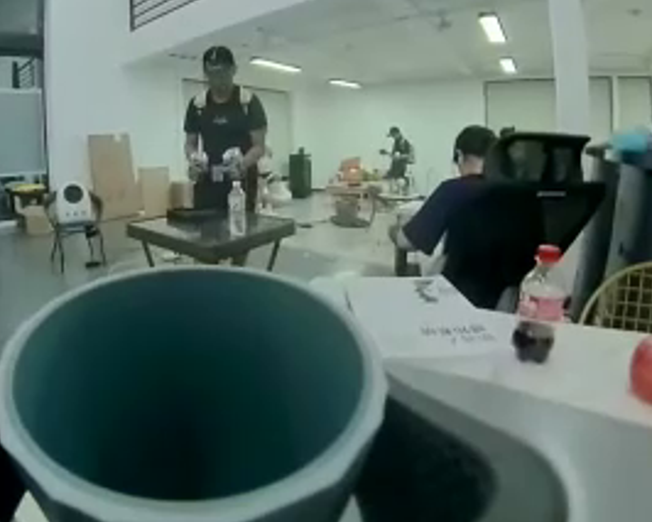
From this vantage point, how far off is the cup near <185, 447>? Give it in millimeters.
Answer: 113 mm
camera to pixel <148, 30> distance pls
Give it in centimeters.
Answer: 405.2 cm
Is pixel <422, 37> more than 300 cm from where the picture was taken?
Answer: yes
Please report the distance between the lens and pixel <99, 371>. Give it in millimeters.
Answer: 88 mm
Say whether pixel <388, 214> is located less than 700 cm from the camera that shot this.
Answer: yes
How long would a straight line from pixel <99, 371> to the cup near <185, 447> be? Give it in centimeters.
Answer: 4.3 cm
